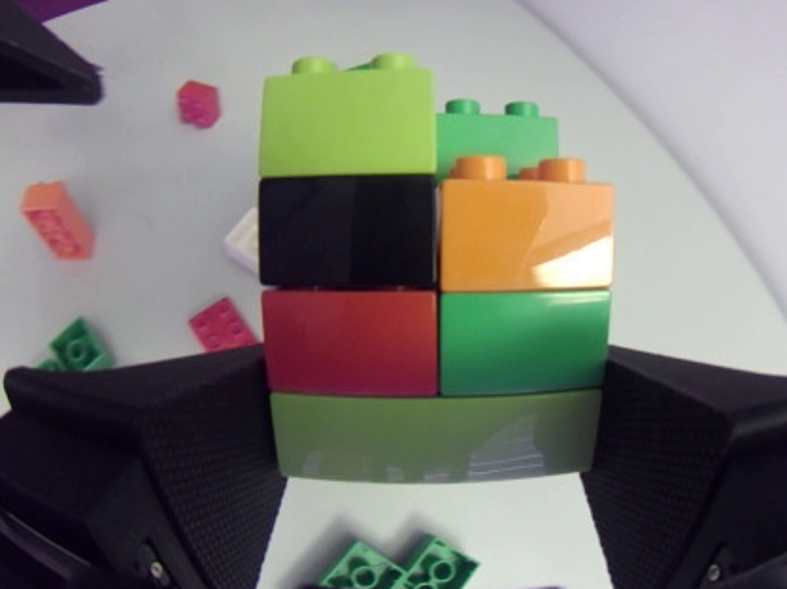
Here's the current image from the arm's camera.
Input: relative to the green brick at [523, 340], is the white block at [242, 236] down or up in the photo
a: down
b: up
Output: b: up
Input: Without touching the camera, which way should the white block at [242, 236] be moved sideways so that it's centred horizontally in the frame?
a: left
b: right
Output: b: right
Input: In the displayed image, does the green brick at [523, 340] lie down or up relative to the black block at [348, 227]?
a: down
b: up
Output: a: down
